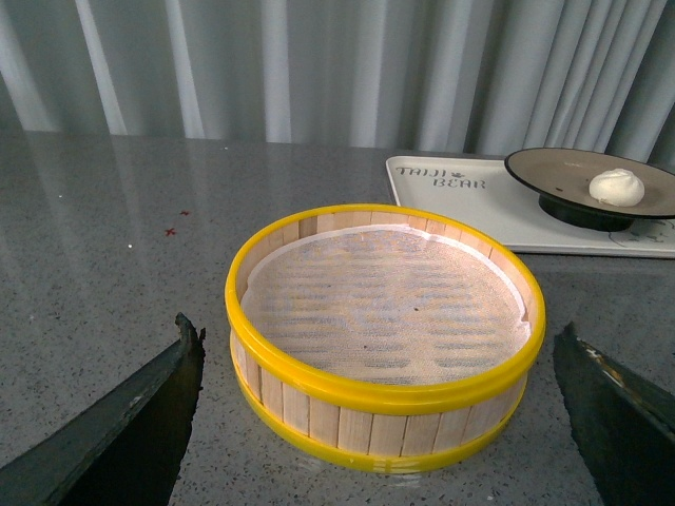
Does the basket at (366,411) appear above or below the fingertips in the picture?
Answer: Below
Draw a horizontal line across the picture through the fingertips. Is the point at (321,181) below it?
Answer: Nope
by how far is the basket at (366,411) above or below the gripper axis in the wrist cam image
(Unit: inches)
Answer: Down 4.1 inches
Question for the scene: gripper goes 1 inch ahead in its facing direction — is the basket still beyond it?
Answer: Yep
